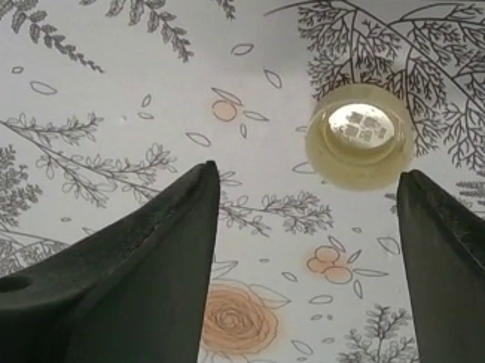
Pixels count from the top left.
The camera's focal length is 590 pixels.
For the fingers to line up with the pale yellow cap, the hand should shift 1.5 centimeters to the right.
Ignoring sideways offset, the pale yellow cap is ahead of the fingertips along the gripper's pointing direction by 1.9 centimeters.
